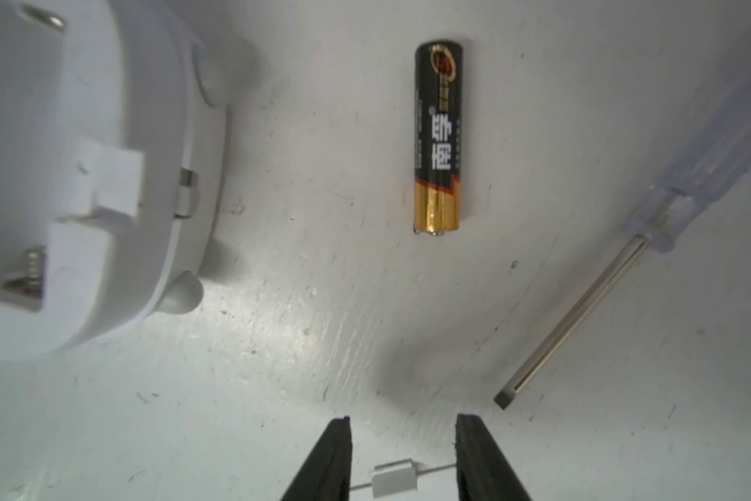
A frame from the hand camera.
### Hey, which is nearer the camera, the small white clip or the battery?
The battery

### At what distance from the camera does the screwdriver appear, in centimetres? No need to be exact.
11cm

